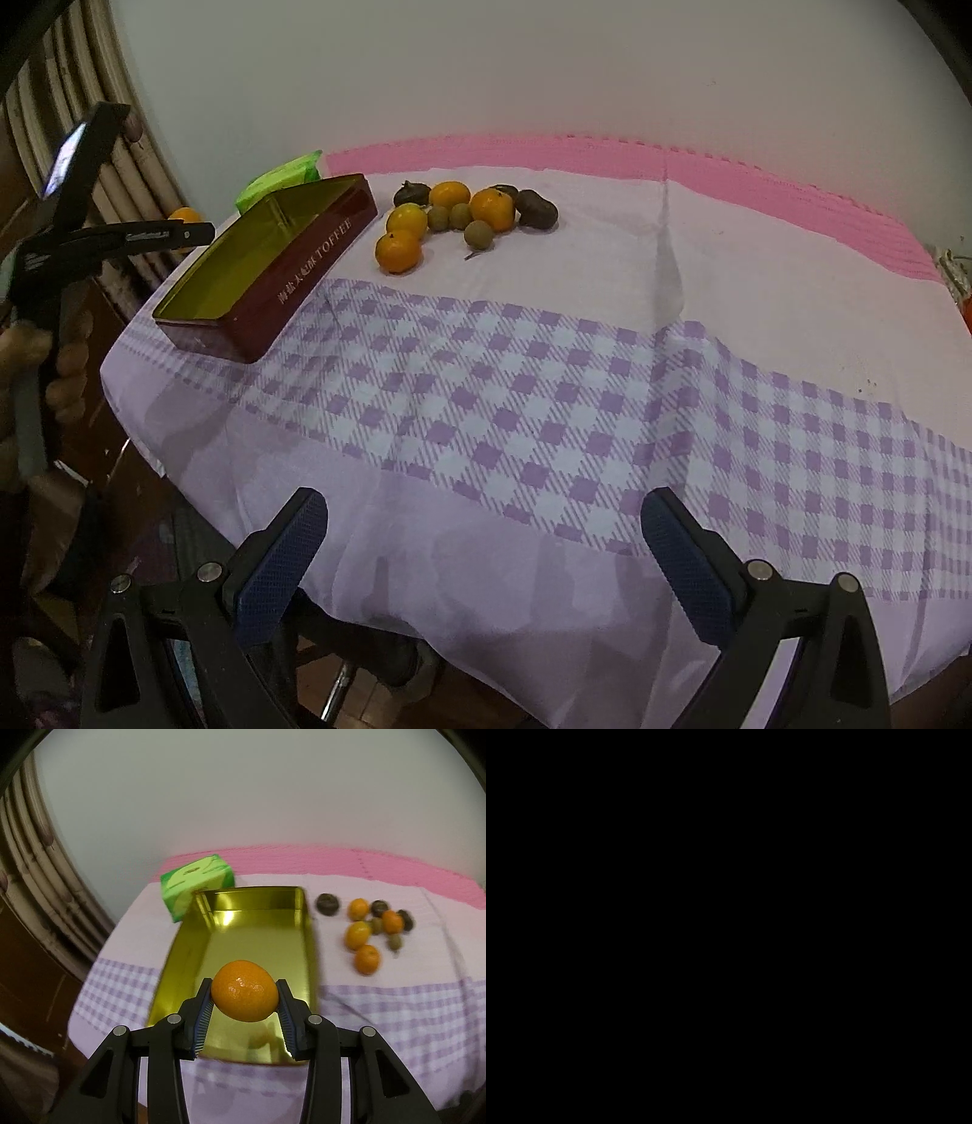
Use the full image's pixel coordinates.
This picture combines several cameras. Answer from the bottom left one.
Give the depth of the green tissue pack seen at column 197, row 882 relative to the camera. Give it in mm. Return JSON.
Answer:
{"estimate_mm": 305}
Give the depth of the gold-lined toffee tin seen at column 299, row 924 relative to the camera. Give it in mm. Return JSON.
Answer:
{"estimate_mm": 285}
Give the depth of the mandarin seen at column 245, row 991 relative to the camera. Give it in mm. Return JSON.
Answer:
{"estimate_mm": 96}
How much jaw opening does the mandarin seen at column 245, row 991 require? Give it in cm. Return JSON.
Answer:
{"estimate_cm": 3.9}
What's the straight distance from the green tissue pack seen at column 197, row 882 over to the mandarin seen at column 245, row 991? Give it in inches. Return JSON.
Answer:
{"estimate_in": 10.0}
